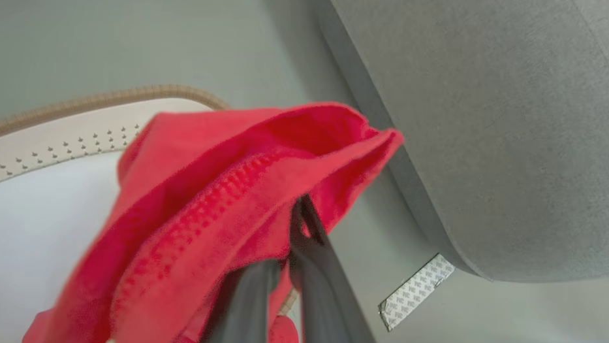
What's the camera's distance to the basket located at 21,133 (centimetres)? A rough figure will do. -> It's about 22 cm away.
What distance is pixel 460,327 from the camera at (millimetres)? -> Pixel 460,327 sits about 551 mm away.
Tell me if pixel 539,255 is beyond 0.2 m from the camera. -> Yes.
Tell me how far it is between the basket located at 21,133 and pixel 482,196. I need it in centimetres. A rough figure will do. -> Close to 46 cm.
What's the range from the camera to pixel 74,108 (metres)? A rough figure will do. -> Around 0.24 m.
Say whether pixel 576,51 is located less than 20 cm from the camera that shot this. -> No.
